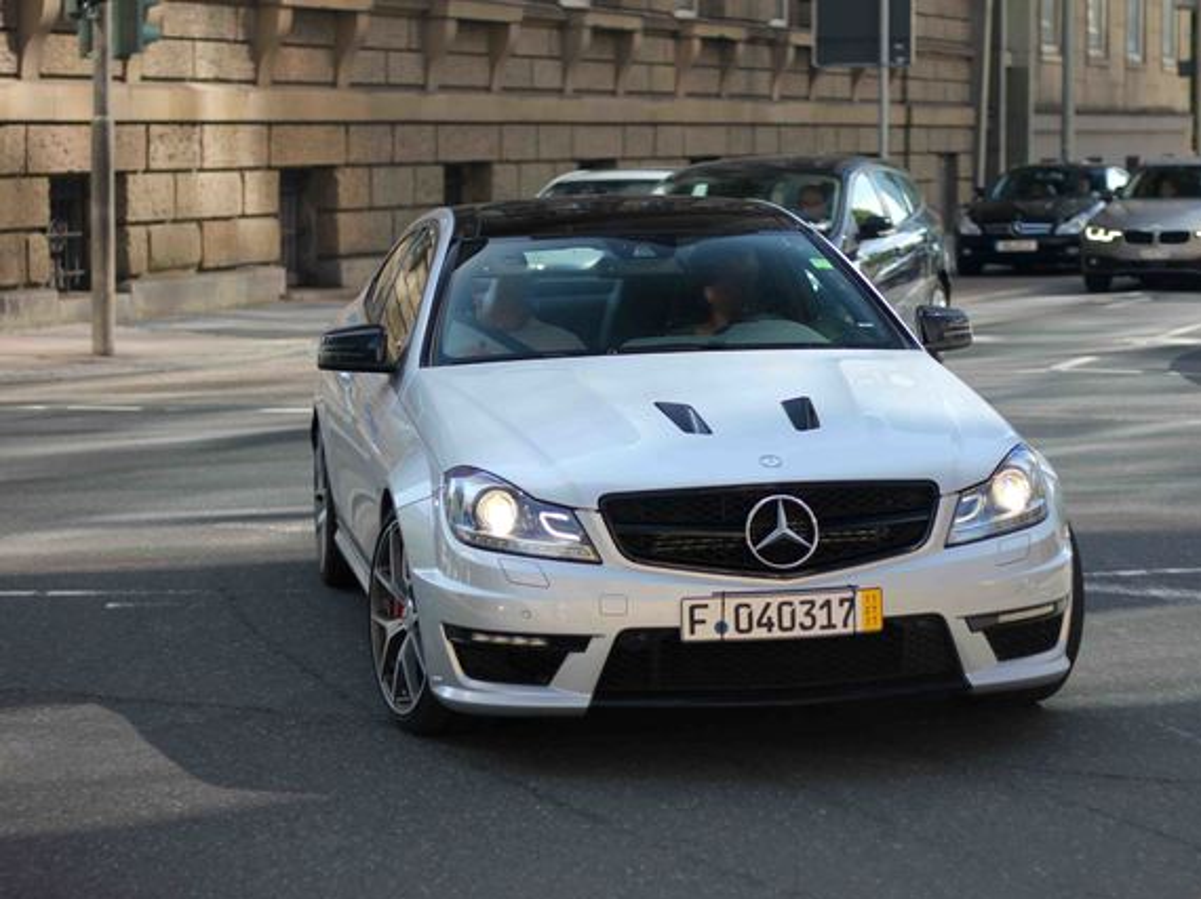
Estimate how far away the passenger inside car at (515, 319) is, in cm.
832.8
